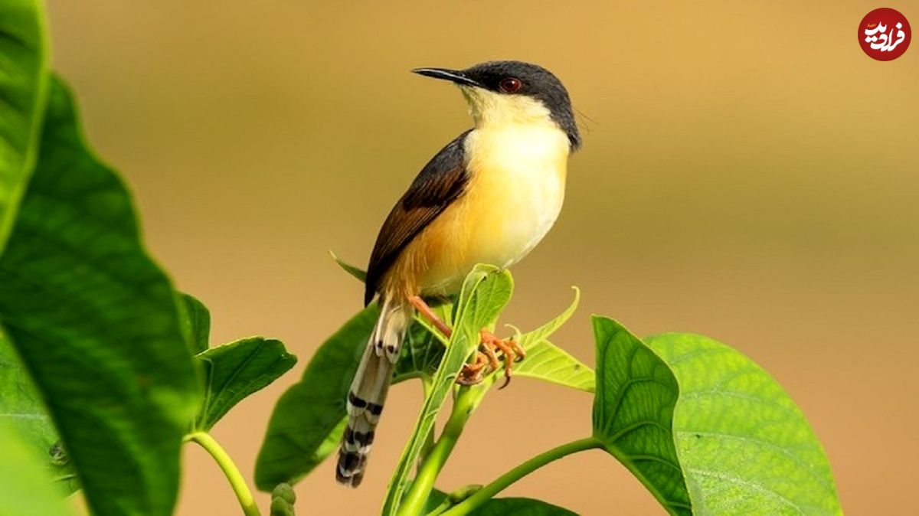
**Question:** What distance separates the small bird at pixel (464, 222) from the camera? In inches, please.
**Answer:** Close to 17.5 in.

